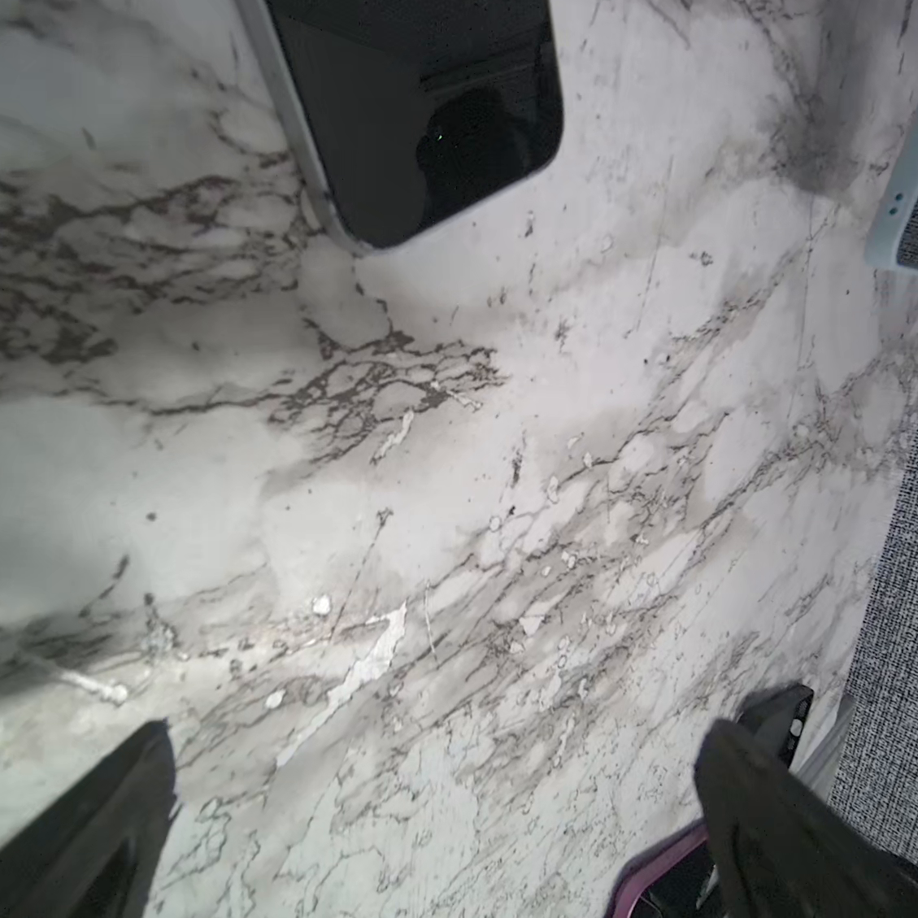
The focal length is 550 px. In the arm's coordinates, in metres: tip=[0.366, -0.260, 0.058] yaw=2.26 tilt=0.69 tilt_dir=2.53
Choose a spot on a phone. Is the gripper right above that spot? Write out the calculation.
Phone: at (402, 35)
Spot straight below the gripper: (293, 617)
Error right in the image ≈ 0.027 m
Error up in the image ≈ 0.116 m
Image right, in the arm's axes = (cos(yaw), sin(yaw)) = (cos(2.26), sin(2.26)) = (-0.636, 0.772)
Image up, in the arm's axes = (-sin(yaw), cos(yaw)) = (-0.772, -0.636)
Move = error right * image right + error up * image up = 0.027 * (-0.636, 0.772) + 0.116 * (-0.772, -0.636) = (-0.107, -0.053) m
Target = tip + move = (0.366, -0.260) + (-0.107, -0.053) = (0.259, -0.313) m
Distance to move = sqrt((-0.107)^2 + (-0.053)^2) = 0.119 m
Lined up (within 0.02 m)? 0.119 >= 0.02, so no
